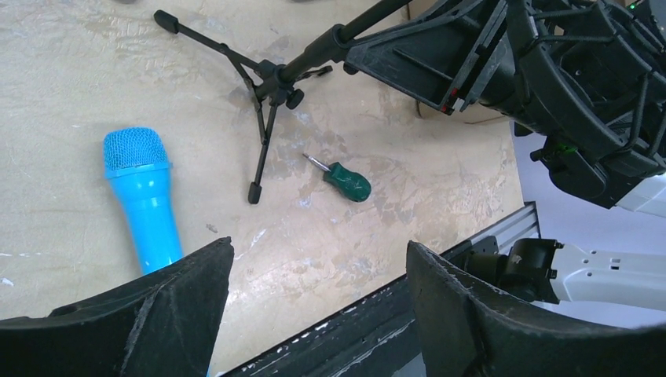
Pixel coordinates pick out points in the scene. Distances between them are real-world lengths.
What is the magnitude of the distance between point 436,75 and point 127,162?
9.39 inches

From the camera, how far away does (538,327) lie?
5.9cm

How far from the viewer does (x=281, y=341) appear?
0.366 metres

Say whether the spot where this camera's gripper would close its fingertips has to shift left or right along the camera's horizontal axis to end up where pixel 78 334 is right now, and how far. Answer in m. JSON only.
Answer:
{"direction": "left", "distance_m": 0.036}

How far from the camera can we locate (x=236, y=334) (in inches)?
13.22

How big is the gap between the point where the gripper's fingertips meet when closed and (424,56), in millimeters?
166

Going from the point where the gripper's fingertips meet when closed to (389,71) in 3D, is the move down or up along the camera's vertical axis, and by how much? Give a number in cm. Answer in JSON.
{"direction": "up", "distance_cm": 11.0}

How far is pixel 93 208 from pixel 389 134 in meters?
0.368

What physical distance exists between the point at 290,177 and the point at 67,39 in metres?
0.229

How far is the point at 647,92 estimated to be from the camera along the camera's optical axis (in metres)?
0.233

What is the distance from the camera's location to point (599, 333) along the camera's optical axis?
0.043 m

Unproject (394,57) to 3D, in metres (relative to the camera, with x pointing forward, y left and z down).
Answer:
(0.238, -0.040, -0.095)

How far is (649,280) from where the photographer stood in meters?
0.375

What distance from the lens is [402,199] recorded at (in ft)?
1.647

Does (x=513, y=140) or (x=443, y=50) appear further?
(x=513, y=140)

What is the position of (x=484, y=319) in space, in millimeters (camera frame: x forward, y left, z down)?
(72, -31, 27)

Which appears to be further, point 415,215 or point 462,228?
point 462,228

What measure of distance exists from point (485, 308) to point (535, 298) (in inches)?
18.57

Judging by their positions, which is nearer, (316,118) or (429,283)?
(429,283)

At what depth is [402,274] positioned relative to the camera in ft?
1.606

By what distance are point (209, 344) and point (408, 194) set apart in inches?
16.70

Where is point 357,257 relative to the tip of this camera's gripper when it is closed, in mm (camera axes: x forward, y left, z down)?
(292, -33, 61)

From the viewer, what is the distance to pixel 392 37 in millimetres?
233

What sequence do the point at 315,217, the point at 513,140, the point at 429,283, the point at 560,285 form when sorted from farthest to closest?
the point at 513,140 → the point at 560,285 → the point at 315,217 → the point at 429,283

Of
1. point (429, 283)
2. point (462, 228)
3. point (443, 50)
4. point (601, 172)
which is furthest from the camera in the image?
point (462, 228)

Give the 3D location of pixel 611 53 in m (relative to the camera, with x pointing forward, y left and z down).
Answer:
(0.225, -0.185, -0.094)

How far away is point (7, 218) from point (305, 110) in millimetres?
285
